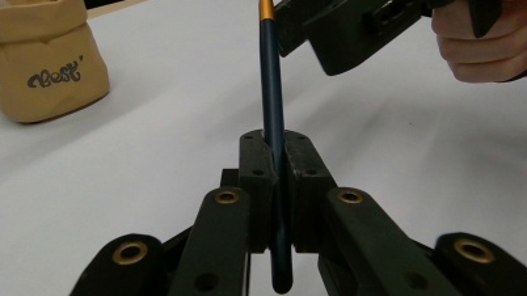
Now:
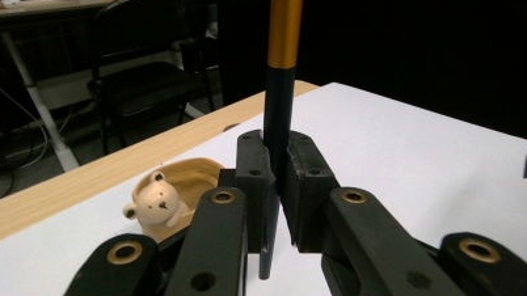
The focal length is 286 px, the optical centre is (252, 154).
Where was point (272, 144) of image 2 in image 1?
on the gripper
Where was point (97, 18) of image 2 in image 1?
out of view
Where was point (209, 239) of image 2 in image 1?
on the gripper
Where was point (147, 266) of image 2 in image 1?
on the gripper
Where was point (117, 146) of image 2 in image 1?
hidden
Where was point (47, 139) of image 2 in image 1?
out of view
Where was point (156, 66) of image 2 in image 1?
out of view
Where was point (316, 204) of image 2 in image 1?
on the gripper
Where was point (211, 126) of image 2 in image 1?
[111, 12]
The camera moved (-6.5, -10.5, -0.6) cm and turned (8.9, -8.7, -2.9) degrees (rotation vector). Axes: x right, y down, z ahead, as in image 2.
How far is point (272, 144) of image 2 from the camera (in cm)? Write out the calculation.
In image 1: it moves with the camera, so can't triangulate
Depth by eye ~ 9.5 cm
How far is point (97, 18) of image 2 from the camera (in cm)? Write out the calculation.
In image 1: out of view, so can't triangulate
Depth by eye ~ 80.9 cm
